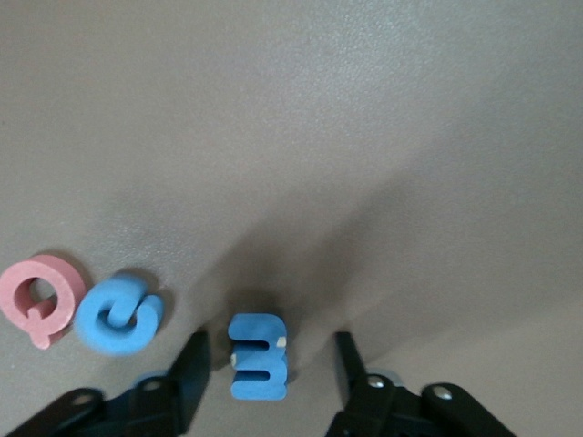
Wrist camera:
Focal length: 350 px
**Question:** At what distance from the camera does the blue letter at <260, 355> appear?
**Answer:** 0.148 m

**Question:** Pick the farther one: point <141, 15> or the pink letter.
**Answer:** The pink letter

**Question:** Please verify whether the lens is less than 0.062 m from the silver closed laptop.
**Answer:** Silver closed laptop not visible

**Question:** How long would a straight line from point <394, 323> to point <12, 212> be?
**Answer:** 0.167 m

